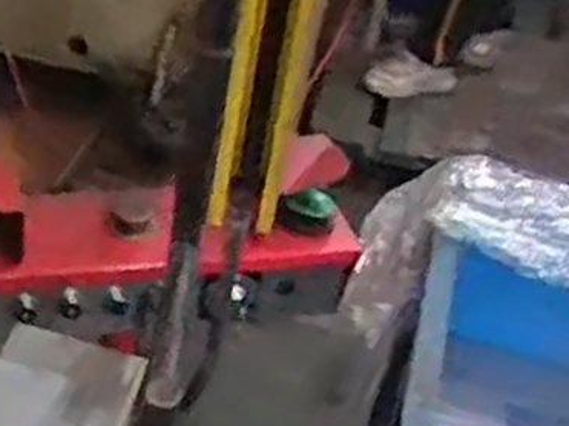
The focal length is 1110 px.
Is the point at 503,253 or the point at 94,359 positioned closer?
the point at 94,359

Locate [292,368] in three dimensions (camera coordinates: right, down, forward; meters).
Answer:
(0.012, 0.259, 1.859)

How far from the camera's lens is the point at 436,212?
1648mm

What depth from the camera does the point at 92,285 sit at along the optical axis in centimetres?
133.0

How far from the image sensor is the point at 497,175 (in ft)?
5.875

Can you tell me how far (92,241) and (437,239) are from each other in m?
0.557

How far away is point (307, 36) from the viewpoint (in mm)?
2574

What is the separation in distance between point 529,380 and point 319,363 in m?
0.322

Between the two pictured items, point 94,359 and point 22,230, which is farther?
point 22,230

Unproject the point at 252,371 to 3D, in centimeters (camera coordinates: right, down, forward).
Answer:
(-5.6, 27.4, 191.4)

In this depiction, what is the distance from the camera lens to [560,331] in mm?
1746

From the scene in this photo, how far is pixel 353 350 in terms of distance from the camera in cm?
174.4

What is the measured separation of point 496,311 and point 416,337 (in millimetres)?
132

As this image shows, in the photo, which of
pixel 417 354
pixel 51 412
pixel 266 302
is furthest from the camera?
pixel 417 354

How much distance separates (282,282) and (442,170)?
0.477 meters

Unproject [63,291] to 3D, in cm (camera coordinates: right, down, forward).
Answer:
(-26.9, 9.7, 133.2)

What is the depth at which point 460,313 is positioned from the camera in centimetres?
170.8

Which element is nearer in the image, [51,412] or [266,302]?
[51,412]

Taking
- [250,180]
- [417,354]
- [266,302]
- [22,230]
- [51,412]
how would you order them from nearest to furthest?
[51,412], [250,180], [22,230], [266,302], [417,354]

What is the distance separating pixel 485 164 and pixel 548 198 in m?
0.110

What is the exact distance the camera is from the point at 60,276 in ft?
4.307

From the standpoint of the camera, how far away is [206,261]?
1.340 metres

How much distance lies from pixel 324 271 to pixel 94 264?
0.966 feet
